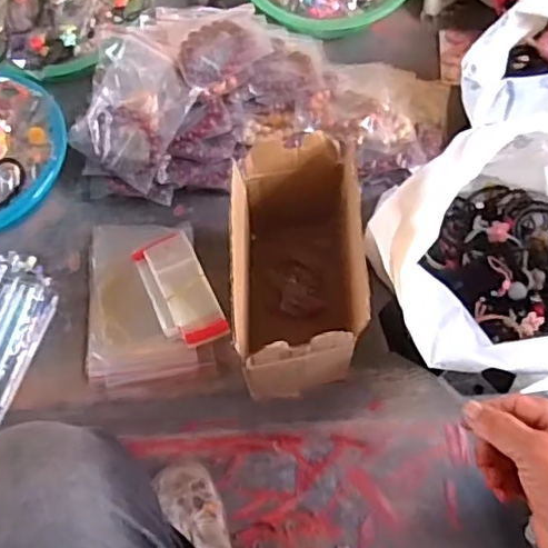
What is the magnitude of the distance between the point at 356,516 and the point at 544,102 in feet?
1.793

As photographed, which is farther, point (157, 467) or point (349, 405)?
point (157, 467)

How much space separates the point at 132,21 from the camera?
2.728 feet

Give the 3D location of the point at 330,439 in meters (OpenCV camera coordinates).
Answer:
(0.074, 0.217, 0.869)

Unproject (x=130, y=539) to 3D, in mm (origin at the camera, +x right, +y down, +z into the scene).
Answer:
(-97, 179, 447)

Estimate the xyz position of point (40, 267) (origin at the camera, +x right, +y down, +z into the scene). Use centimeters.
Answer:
(-27.5, -0.8, 76.9)

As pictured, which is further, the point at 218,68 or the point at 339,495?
the point at 339,495

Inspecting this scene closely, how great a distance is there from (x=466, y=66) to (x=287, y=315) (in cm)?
34.5

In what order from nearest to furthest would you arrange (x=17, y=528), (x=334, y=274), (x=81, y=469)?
(x=17, y=528) < (x=81, y=469) < (x=334, y=274)

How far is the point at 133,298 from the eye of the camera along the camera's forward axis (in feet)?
2.442

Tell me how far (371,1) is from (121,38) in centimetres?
33.9

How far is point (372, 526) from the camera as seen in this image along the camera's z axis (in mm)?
831

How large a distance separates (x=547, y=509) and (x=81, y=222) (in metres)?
0.591

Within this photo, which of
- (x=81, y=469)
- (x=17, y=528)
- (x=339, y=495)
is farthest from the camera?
(x=339, y=495)

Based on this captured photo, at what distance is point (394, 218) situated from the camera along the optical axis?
2.105 ft

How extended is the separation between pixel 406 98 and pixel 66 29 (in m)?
0.439

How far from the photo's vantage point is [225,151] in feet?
2.531

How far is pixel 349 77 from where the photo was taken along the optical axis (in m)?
0.793

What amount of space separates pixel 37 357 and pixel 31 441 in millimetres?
293

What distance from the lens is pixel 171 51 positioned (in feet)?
2.498

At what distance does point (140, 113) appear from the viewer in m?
0.754

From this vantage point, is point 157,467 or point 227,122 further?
point 157,467

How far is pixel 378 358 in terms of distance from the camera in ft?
2.335
